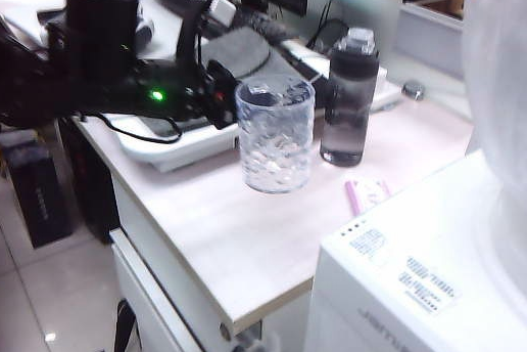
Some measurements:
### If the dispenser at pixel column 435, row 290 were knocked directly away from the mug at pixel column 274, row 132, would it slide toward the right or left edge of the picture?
right

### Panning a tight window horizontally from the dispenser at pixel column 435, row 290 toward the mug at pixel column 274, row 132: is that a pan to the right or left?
left

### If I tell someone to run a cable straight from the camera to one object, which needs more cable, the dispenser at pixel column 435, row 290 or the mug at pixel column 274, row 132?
the mug

